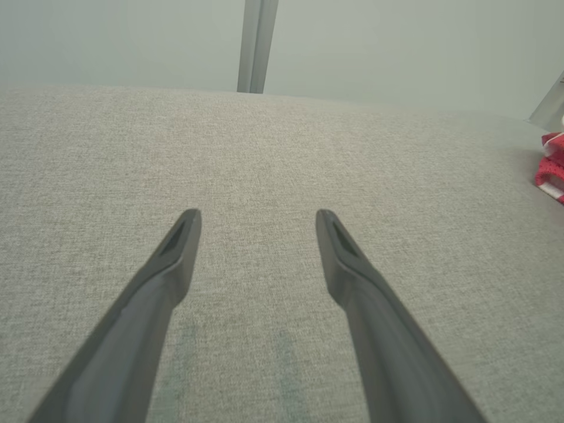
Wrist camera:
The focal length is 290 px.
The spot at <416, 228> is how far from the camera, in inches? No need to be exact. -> 9 inches
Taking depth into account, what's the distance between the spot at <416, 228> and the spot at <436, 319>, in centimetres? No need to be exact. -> 7 centimetres
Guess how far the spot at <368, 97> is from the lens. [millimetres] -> 801 millimetres
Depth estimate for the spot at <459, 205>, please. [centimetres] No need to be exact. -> 26 centimetres
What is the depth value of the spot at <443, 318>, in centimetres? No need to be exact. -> 18 centimetres
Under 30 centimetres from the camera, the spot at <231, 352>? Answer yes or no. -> Yes
